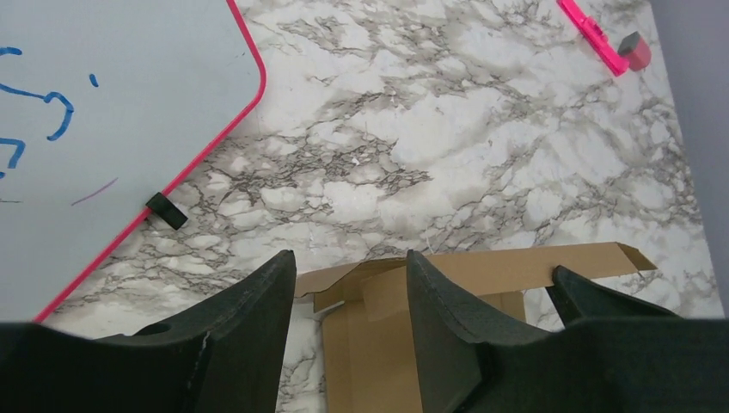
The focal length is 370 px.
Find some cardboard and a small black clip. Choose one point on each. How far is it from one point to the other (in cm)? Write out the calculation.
Cardboard: pixel (370, 370), depth ≈ 34.7 cm
Small black clip: pixel (160, 206), depth ≈ 26.3 cm
Gap across the image ≈ 21.4 cm
Depth gap = 34.7 - 26.3 = 8.4 cm
Distance = √(gap across the image² + depth gap²) = √(21.4² + 8.4²) = 23.0 cm
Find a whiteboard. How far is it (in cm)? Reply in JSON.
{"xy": [132, 75], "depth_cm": 22.3}
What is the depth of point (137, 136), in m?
0.240
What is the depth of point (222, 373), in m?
0.071
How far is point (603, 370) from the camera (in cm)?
3.2
